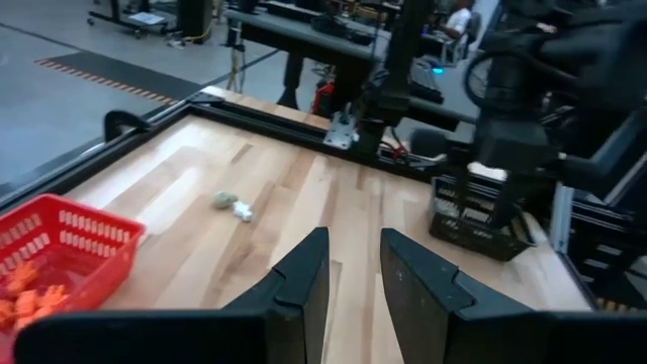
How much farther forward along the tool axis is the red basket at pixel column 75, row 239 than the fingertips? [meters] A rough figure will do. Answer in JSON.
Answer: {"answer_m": 0.20}
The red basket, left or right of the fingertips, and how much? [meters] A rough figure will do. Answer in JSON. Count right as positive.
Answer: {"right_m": -0.27}
